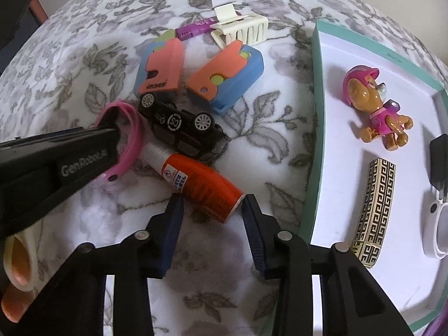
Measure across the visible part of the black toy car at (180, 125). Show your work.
Actual size ~ 2.6 cm
Endpoints: (170, 147), (188, 111)
Size in pixels = sqrt((188 - 170)**2 + (147 - 111)**2) = 40 px
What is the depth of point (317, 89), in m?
0.133
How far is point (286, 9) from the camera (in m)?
0.203
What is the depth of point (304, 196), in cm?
12.1
